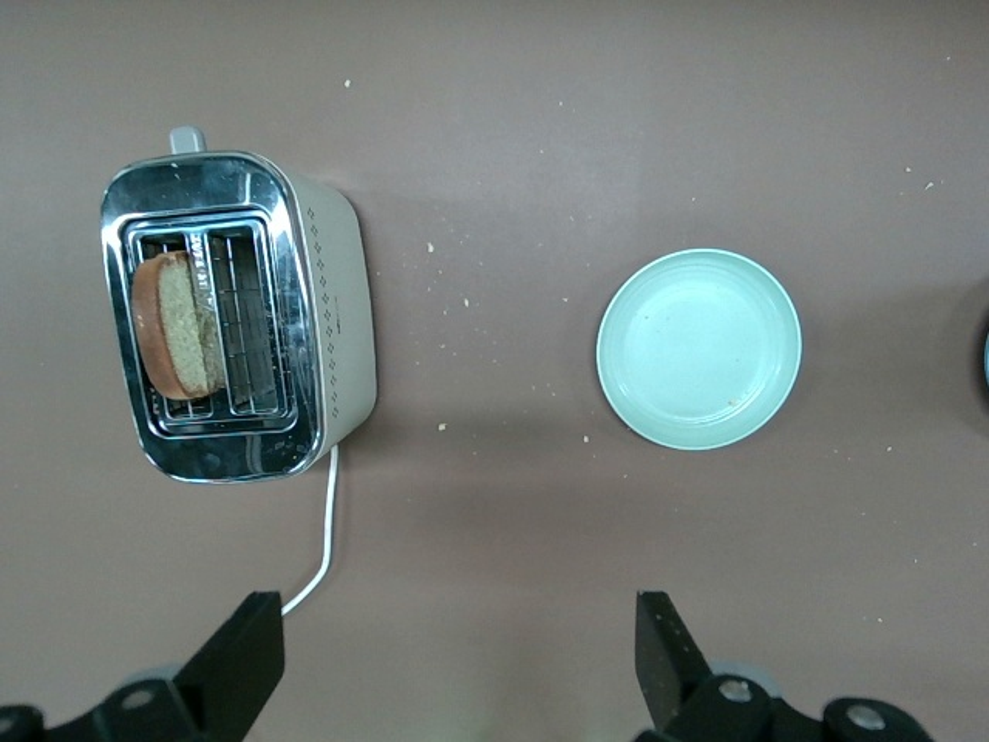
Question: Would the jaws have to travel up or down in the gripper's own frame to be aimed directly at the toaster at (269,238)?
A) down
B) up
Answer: B

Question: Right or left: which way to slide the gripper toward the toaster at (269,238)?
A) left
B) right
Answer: A

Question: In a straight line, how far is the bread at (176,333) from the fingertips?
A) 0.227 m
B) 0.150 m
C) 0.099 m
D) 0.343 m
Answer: D

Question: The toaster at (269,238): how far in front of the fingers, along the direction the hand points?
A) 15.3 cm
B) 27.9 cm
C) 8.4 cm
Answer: B

